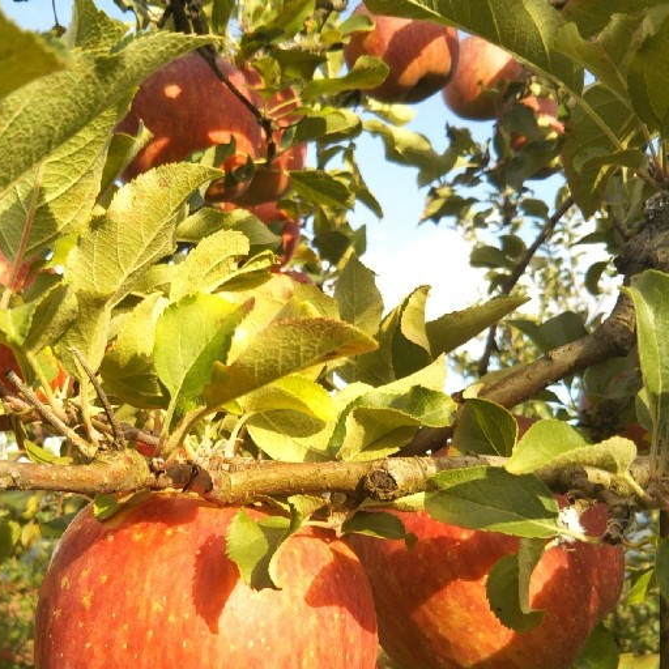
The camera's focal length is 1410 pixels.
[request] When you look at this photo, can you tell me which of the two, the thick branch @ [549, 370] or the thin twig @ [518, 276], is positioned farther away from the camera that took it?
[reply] It would be the thin twig.
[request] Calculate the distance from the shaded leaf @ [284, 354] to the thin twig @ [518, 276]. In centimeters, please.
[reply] About 43.5 centimetres, straight-line.
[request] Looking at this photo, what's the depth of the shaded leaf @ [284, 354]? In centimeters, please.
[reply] Estimated at 35.8 centimetres.
